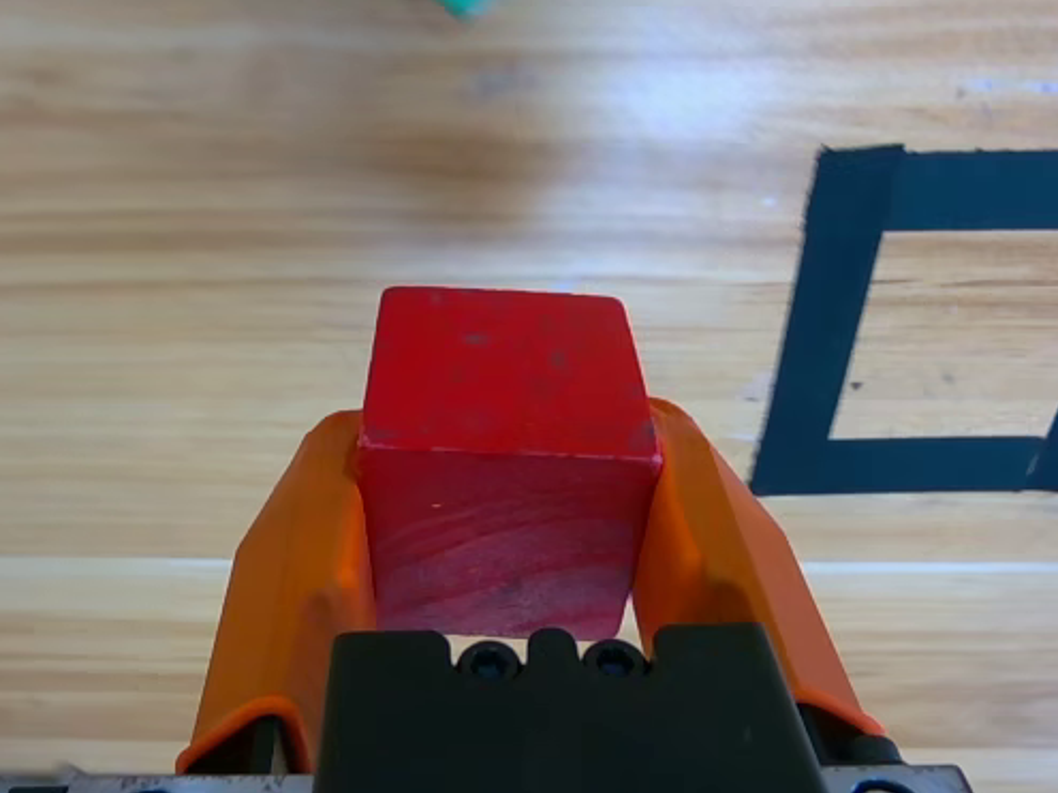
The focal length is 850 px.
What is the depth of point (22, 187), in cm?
20.7
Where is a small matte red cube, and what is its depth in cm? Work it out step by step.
Pixel: (509, 445)
Edges: (359, 456), (658, 470)
Span in pixels = √((658 − 359)² + (470 − 456)²) = 299 px
Real span ≈ 4.1 cm
Distance from the camera = focal length × real span / span in pixels = 850 × 4.1 / 299 = 11.7 cm
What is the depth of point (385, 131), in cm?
19.8
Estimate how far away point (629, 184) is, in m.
0.20
